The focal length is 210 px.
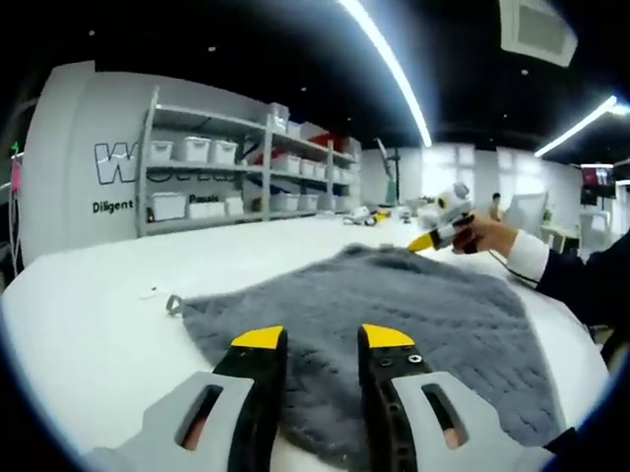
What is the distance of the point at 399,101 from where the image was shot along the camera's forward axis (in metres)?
3.262

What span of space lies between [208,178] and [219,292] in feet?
8.813

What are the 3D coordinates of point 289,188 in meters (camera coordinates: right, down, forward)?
(-0.544, -0.909, 3.921)

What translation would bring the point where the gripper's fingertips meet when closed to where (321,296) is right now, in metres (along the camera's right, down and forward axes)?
(0.007, 0.024, 0.124)

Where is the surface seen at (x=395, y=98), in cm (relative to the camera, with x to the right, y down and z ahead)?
(148.9, -264.1, 318.6)

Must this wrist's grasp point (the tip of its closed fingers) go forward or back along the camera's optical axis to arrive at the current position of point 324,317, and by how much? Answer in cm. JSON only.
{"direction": "forward", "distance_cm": 7.9}

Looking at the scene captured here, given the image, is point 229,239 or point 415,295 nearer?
point 415,295

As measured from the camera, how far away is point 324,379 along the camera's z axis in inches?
4.68

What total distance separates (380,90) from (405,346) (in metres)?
4.077

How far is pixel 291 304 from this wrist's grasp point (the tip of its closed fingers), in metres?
0.105

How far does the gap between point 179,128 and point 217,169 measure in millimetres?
837

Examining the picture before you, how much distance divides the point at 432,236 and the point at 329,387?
1.142 ft

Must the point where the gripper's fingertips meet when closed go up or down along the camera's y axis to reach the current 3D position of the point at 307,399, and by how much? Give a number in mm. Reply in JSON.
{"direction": "down", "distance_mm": 56}

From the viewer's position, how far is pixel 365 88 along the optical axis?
2.966 metres

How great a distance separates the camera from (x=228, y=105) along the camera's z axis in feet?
8.147

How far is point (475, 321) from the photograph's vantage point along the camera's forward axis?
17.0 cm

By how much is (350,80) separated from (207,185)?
9.187 ft

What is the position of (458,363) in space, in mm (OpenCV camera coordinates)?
(117, 107, 120)

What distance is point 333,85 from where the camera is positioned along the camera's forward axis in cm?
288.6

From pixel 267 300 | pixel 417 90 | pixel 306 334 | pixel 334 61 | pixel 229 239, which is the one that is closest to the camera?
pixel 306 334

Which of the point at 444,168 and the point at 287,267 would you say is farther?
the point at 444,168

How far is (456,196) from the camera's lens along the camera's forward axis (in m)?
0.377

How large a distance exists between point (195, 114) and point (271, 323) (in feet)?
7.537

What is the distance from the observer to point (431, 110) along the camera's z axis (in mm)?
3444

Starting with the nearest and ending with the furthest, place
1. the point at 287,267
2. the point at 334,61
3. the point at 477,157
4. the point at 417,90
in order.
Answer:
the point at 287,267
the point at 334,61
the point at 417,90
the point at 477,157

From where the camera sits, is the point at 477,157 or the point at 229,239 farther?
the point at 477,157

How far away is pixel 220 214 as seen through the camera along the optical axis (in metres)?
2.367
